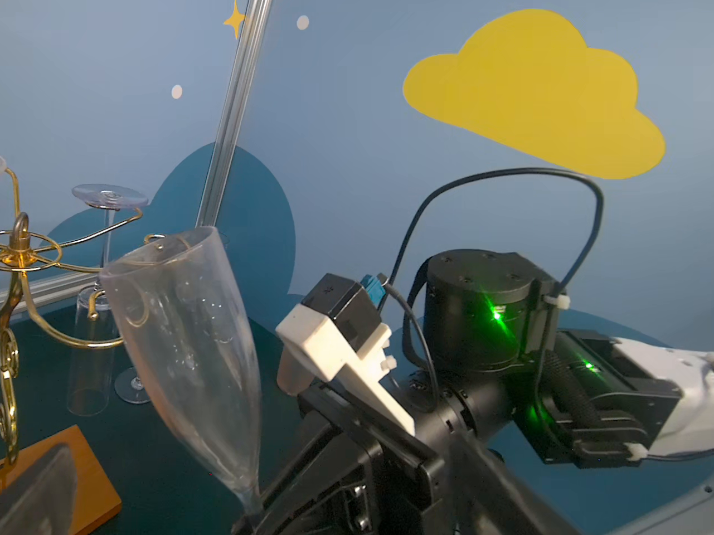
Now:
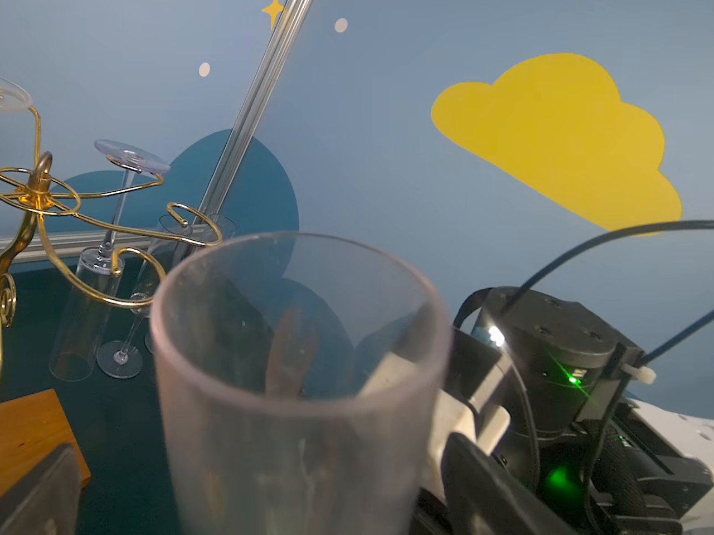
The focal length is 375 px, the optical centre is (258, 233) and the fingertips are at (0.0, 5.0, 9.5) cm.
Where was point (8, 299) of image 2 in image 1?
[12, 352]
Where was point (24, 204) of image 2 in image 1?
[8, 265]
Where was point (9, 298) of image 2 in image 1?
[12, 351]
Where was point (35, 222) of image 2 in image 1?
[21, 279]
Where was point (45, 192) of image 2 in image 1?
[27, 249]
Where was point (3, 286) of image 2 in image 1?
[6, 340]
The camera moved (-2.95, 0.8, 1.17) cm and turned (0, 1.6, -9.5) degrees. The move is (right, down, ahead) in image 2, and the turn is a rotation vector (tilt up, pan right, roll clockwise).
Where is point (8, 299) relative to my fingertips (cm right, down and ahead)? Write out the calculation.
Match in image 1: (12, 352)
Lens distortion: small
Without the rotation = (12, 352) rotated by (0, -1.6, 9.5) degrees = (-20, 310)
Parallax in x = -20 - 8 = -28 px
Pixels from centre = -20 - 258 = -278 px
Depth = (focal length * move right - pixels from centre * move ahead) / parallax = (375 * (-2.95) - (-278) * 1.17) / (-28) = (-1106.25 - (-325.26)) / (-28) = -780.99 / (-28) = 27.9 cm
Right of the camera ~ -18.5 cm
Down from the camera ~ 4.6 cm
From the fingertips = (right, down, depth) - fingertips = (-18.5, 4.6, 27.9) - (0.0, 5.0, 9.5) = (-18.5, -0.4, 18.4) cm
Between the fingers? no
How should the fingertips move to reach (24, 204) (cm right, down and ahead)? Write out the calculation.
Match in image 1: (8, 265)
Lens distortion: small
Without the rotation = (8, 265) rotated by (0, -1.6, 9.5) degrees = (-9, 222)
Parallax in x = -9 - 24 = -33 px
Pixels from centre = -9 - 258 = -267 px
Depth = (focal length * move right - pixels from centre * move ahead) / parallax = (375 * (-2.95) - (-267) * 1.17) / (-33) = (-1106.25 - (-312.39)) / (-33) = -793.86 / (-33) = 24.1 cm
Right of the camera = (x - centre x) * depth / focal length = (24 - 258) * 24.1 / 375 = -15.0 cm
Down from the camera = (y - centre y) * depth / focal length = (204 - 233) * 24.1 / 375 = -1.9 cm
From the fingertips = (right, down, depth) - fingertips = (-15.0, -1.9, 24.1) - (0.0, 5.0, 9.5) = (-15.0, -6.9, 14.6) cm
Between the fingers? no
